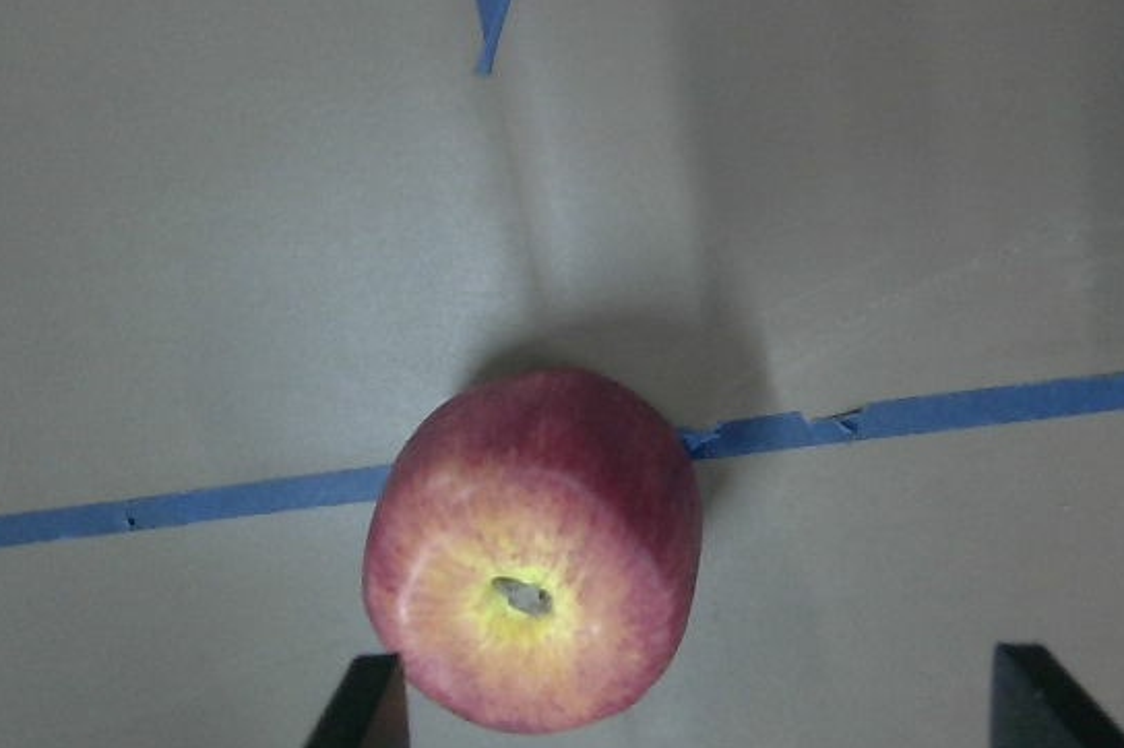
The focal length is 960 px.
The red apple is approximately 7 centimeters in width.
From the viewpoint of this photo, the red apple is 19 centimeters away.
